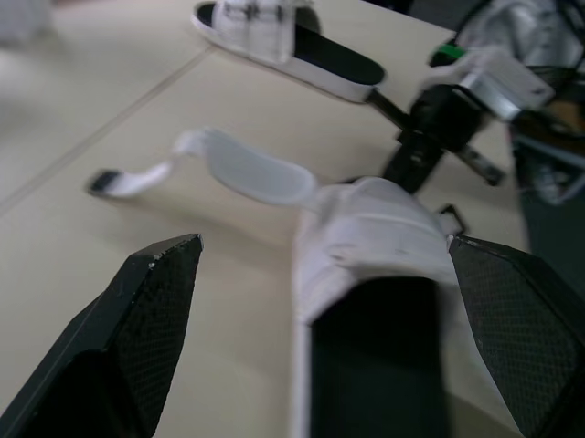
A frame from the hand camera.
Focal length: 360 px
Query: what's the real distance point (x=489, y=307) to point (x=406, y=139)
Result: They're about 212 millimetres apart.
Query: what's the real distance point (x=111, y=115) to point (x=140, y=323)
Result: They're about 301 millimetres apart.
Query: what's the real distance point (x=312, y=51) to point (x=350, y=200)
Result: They're about 278 millimetres apart.
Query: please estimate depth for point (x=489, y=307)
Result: Depth: 80 millimetres.
